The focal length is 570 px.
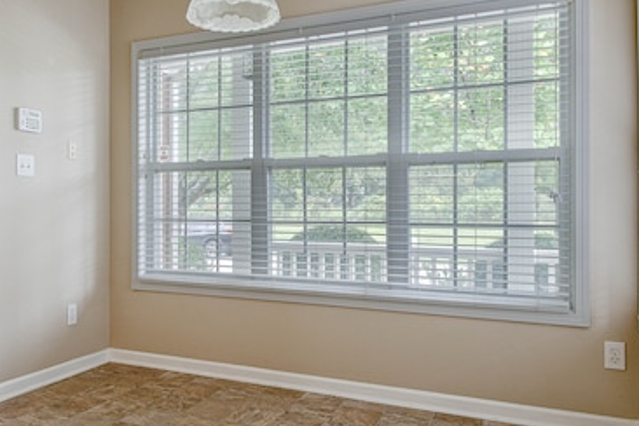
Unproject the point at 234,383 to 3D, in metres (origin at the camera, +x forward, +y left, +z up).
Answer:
(3.32, 0.51, -1.01)

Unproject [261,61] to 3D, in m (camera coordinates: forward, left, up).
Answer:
(3.32, 0.35, 0.89)

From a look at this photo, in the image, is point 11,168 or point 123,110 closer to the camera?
point 11,168

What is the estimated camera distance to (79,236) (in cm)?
341

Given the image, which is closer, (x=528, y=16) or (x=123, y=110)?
(x=528, y=16)

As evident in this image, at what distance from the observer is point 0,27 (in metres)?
2.82

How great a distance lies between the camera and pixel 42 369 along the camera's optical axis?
3.12 meters

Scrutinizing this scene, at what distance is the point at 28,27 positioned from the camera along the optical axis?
301 cm

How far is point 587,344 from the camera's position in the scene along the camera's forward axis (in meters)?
2.79

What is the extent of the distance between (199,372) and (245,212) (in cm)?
104

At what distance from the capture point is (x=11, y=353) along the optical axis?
2.91m

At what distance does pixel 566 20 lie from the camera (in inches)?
111

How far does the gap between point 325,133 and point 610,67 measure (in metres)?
1.35

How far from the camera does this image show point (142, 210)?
3.63 meters

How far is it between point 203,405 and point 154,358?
0.80 m

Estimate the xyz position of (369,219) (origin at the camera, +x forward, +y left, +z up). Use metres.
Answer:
(3.12, -0.25, -0.03)

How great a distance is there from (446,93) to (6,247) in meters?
2.44

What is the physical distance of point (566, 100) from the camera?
280 centimetres

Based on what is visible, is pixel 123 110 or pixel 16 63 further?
pixel 123 110

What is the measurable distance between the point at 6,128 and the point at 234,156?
1293mm

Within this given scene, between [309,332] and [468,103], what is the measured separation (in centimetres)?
148
